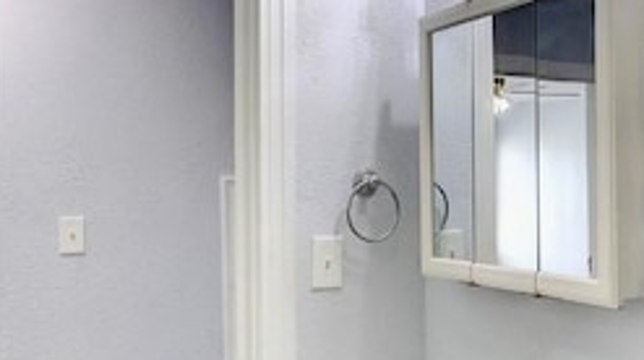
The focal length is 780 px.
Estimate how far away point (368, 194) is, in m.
1.898
